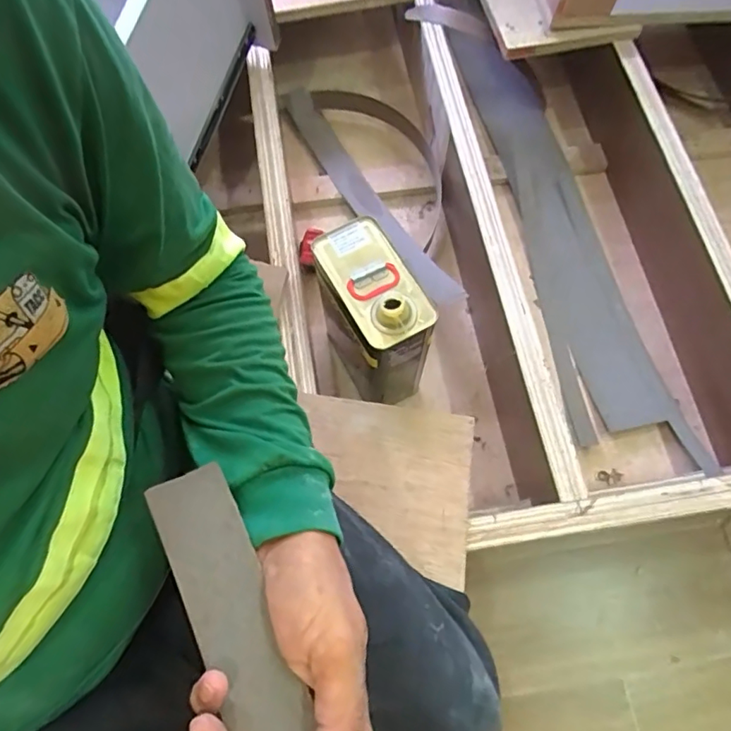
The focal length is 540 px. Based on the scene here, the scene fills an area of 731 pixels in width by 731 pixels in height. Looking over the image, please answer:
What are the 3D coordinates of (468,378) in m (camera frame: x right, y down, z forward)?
(0.160, 0.020, 0.834)

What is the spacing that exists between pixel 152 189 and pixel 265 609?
25.0cm

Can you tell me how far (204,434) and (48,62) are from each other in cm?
23.4

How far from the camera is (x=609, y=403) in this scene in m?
0.932

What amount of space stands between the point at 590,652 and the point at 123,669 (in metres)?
0.771

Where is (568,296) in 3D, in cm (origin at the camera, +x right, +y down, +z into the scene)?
(39.3, -13.3, 104.2)

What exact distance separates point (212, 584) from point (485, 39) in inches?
39.13

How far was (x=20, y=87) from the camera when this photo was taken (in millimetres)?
212

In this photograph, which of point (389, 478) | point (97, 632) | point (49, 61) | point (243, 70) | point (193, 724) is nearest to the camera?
point (49, 61)

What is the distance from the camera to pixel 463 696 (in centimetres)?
45.7

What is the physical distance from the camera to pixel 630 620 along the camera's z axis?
0.888m

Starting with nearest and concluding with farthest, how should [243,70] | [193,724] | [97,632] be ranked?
[193,724]
[97,632]
[243,70]

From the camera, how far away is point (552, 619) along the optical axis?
899 mm

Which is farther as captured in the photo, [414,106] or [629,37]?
[414,106]

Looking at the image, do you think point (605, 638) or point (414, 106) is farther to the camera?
point (414, 106)

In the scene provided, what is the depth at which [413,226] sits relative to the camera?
0.938 meters

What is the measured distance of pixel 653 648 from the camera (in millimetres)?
876

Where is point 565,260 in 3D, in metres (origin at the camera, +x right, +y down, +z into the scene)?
(0.377, -0.199, 1.013)

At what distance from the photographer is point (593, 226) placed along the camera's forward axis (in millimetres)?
923

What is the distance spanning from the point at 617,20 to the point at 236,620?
96.7 cm

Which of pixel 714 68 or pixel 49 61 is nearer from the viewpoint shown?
pixel 49 61

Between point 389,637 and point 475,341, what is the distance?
1.635ft

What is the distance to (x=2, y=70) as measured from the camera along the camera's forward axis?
0.669ft
